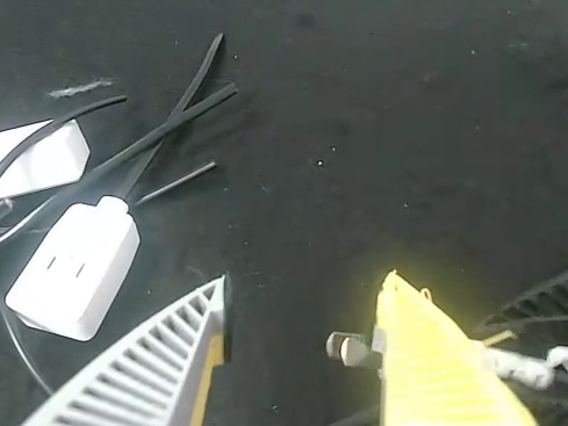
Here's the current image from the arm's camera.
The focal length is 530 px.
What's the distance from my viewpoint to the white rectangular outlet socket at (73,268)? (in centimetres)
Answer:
Roughly 19.4 centimetres.
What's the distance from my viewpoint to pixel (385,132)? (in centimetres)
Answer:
Roughly 25.6 centimetres.
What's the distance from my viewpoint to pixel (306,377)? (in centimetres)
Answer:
Roughly 19.2 centimetres.
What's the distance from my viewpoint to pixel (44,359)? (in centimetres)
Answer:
Roughly 19.6 centimetres.
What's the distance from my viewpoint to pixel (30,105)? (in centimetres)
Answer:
Roughly 27.2 centimetres.
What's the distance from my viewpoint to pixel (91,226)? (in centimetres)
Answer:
Roughly 20.5 centimetres.
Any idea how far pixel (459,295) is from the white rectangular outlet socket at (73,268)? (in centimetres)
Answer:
Around 14.6 centimetres, point to point.
